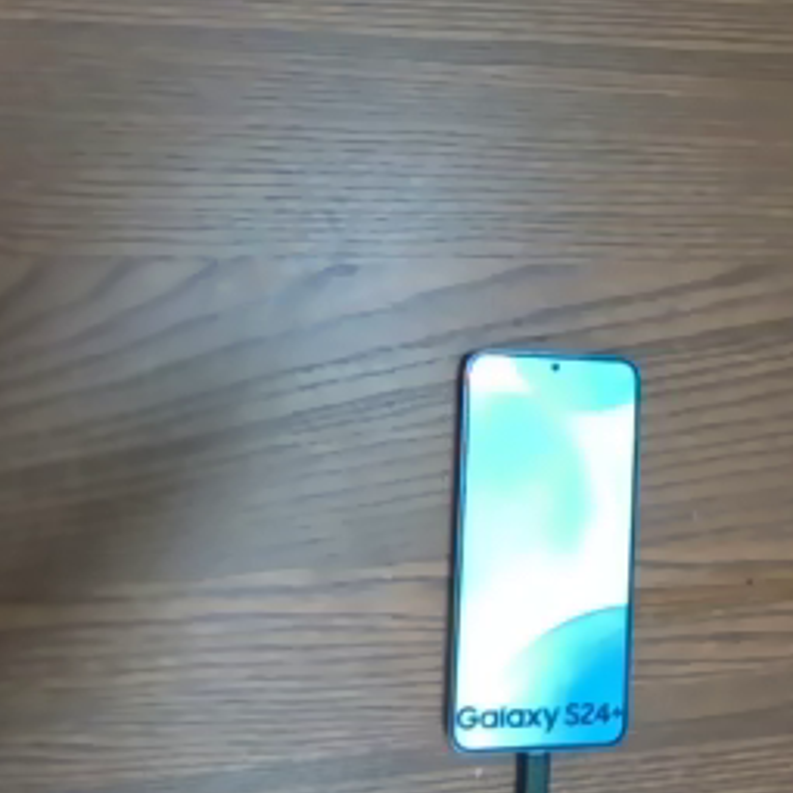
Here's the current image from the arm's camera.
How long is the phone from one end to the other?
A. 24.1 cm
B. 15.5 cm
-> B
Quick check: width of the phone?
A. 1.6 cm
B. 7.5 cm
C. 4.5 cm
D. 2.7 cm
-> B
